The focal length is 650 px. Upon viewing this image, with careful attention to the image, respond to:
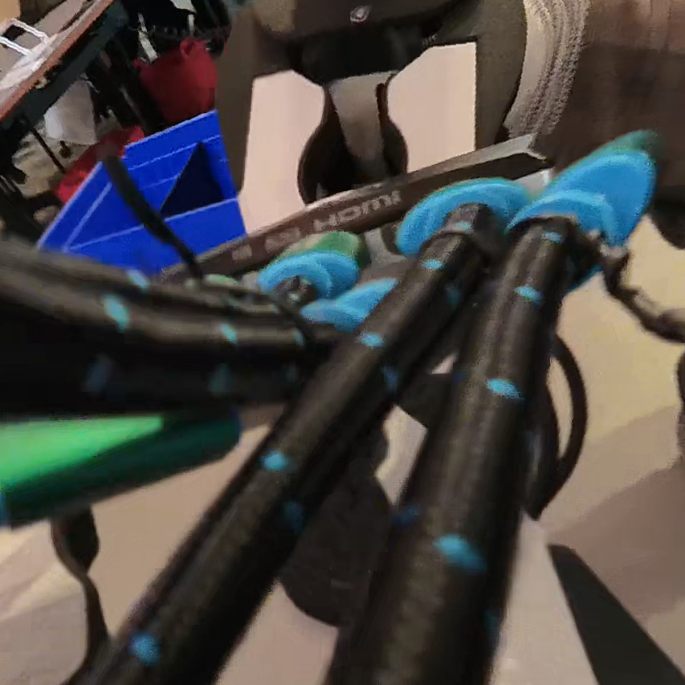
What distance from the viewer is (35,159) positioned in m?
4.541

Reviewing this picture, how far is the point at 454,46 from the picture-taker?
220mm

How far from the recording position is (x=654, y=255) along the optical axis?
48.9cm

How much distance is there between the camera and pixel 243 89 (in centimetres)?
22.9

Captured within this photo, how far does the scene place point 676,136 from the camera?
1.021 ft

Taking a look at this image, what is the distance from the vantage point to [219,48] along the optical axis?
4443 mm

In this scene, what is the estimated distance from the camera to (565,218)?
98mm

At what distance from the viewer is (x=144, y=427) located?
0.060 meters

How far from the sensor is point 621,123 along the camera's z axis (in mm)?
310
